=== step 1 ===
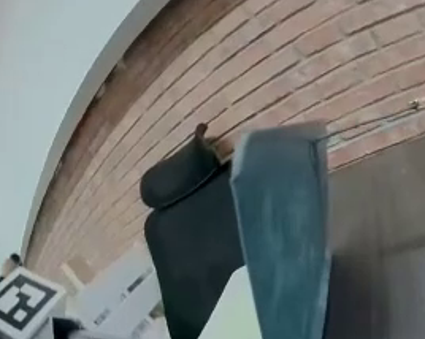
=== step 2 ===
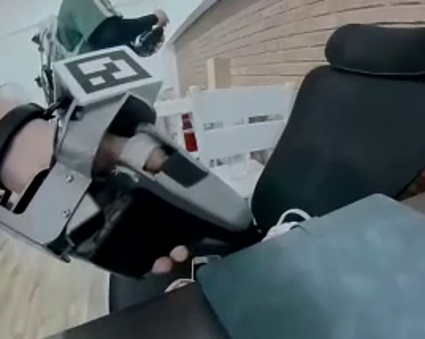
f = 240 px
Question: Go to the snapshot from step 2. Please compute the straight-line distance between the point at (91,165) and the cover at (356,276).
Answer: It's about 187 millimetres.

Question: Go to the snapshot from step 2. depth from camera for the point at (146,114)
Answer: Around 181 millimetres.

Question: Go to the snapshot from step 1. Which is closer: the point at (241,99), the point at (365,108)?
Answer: It's the point at (365,108).

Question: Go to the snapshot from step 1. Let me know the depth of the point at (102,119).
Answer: About 1066 millimetres from the camera.

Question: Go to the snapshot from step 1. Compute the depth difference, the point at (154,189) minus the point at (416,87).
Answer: That's about 354 millimetres.

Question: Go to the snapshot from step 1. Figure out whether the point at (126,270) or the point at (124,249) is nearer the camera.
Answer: The point at (126,270) is the nearer one.

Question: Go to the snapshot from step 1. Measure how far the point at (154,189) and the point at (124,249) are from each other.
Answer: Looks like 693 millimetres.

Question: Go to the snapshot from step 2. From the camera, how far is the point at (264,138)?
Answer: The depth is 896 millimetres.

